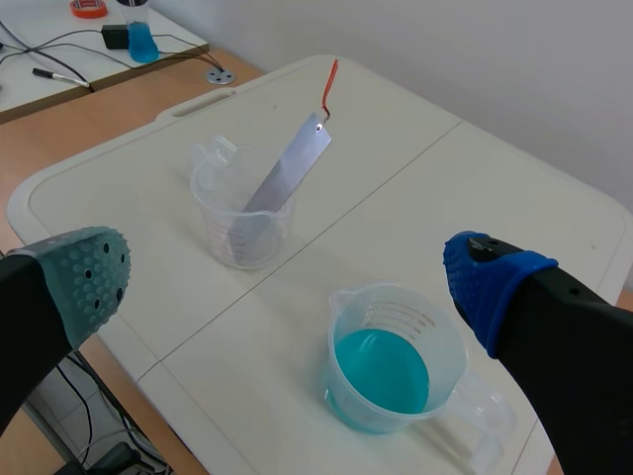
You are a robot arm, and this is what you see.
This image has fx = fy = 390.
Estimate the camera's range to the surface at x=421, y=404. 11.7in
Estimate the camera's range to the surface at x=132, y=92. 35.0in
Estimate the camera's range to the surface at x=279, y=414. 11.7in
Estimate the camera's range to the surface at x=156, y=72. 37.5in
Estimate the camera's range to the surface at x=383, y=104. 23.3in
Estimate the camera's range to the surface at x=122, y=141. 18.3in
